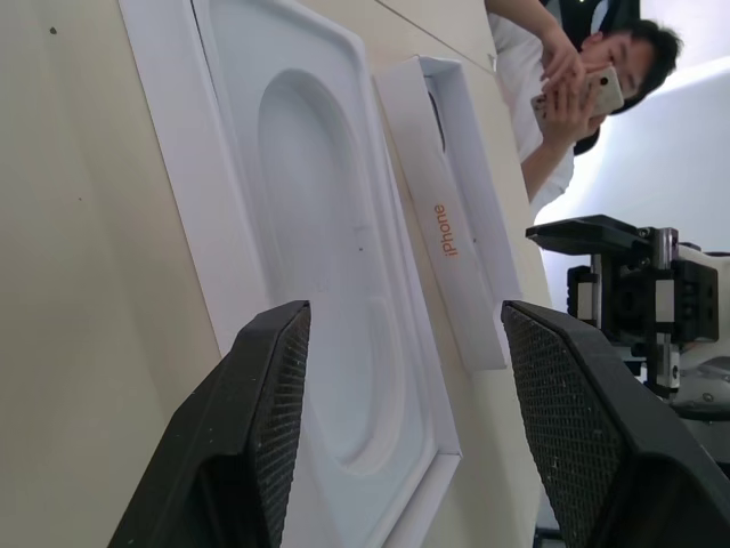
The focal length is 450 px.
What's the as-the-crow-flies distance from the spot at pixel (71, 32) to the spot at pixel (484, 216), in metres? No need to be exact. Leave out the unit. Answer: 0.30
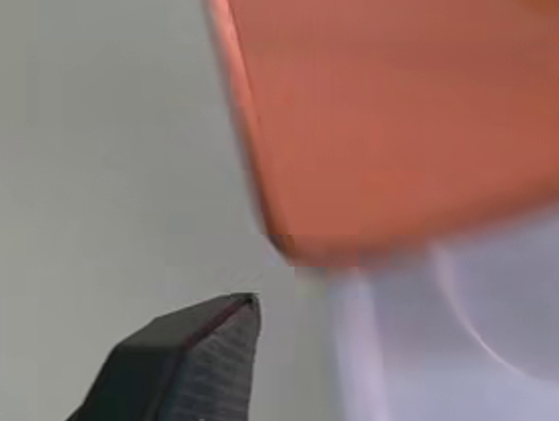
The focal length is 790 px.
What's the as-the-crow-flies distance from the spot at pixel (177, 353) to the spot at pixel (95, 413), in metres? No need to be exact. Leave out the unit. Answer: 0.01
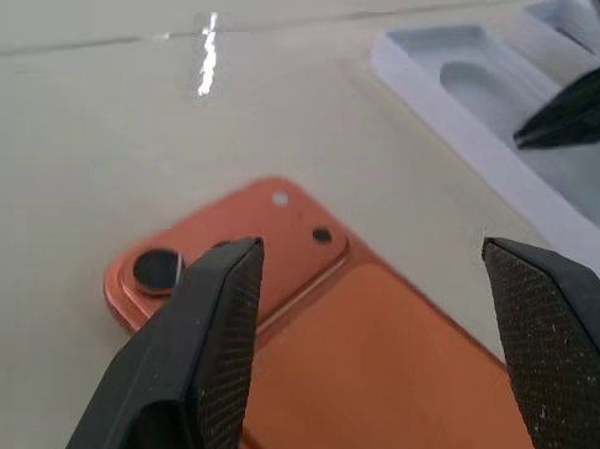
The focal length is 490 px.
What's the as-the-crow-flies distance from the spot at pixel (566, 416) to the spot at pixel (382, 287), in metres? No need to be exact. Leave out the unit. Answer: 0.09
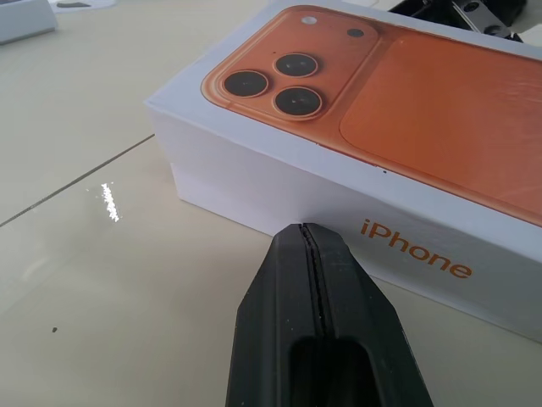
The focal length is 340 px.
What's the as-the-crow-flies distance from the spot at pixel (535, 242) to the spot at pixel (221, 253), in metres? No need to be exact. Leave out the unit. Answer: 0.09
